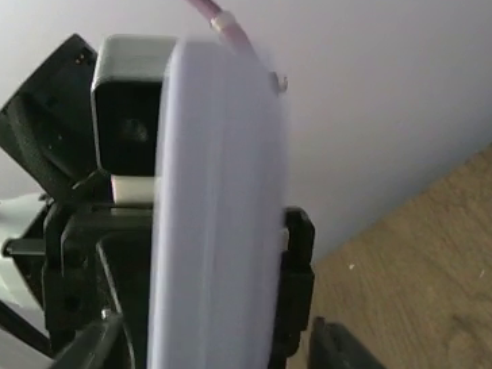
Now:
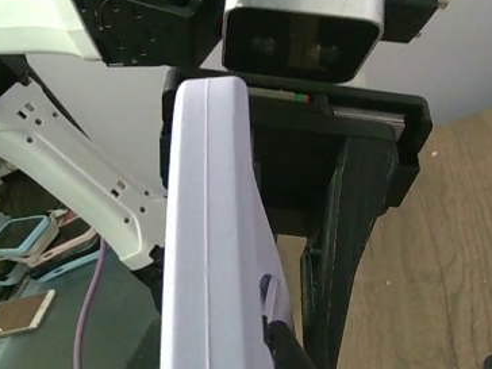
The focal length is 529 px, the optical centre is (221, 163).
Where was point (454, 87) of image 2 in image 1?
[358, 197]
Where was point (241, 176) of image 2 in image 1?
moved
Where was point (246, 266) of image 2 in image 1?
moved
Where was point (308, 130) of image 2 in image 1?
moved
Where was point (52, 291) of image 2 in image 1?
out of view
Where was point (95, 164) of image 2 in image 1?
[10, 365]
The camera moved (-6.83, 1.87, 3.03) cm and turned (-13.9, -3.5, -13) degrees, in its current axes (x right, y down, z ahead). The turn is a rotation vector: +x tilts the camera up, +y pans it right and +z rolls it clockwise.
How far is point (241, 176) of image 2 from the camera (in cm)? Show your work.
In image 1: it moved, so can't triangulate
Depth ≈ 8.0 cm
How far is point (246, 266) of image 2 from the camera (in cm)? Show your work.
In image 1: it moved, so can't triangulate
Depth ≈ 6.9 cm
